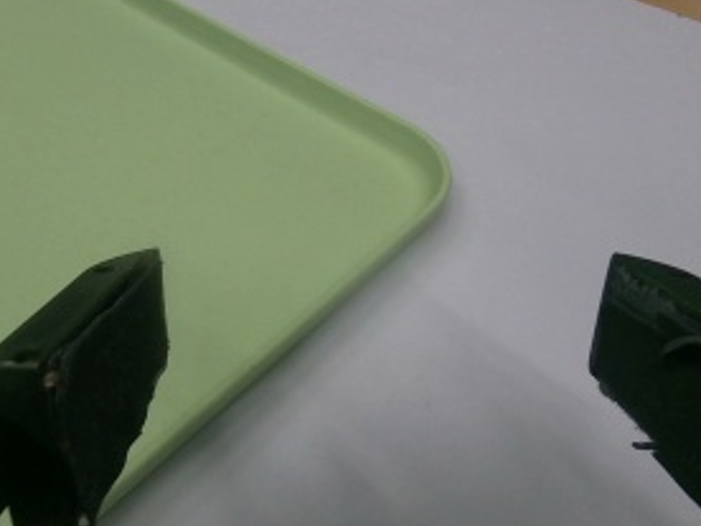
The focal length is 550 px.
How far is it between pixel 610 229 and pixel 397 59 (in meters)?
0.137

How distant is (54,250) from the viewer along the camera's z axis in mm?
180

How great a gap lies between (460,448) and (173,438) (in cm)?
7.6

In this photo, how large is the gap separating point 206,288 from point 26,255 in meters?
0.063

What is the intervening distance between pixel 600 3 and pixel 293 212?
0.268 m

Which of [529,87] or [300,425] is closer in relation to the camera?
[300,425]

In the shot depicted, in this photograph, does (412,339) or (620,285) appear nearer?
(620,285)

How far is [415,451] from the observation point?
0.489 ft

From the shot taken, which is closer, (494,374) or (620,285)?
(620,285)

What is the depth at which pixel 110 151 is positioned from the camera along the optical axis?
0.215m

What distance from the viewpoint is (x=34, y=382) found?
61 millimetres

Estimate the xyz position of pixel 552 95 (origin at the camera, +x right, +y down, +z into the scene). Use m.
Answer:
(0.098, -0.081, 0.271)

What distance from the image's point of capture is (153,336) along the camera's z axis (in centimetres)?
8.8

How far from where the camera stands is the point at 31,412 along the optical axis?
63mm

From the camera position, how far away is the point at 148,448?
0.134 metres

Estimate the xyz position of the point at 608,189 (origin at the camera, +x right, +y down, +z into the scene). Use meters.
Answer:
(0.104, -0.030, 0.228)

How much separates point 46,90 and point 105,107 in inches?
1.25

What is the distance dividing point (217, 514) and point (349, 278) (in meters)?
0.077

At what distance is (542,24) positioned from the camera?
1.052 ft

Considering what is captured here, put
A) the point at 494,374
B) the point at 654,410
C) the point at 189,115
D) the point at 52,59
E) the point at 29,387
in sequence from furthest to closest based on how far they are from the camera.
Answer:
the point at 52,59 > the point at 189,115 > the point at 494,374 > the point at 654,410 > the point at 29,387

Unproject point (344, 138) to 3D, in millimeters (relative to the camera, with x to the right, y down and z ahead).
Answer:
(-3, -52, 230)

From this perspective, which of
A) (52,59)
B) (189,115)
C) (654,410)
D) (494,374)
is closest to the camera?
(654,410)

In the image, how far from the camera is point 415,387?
0.162 m
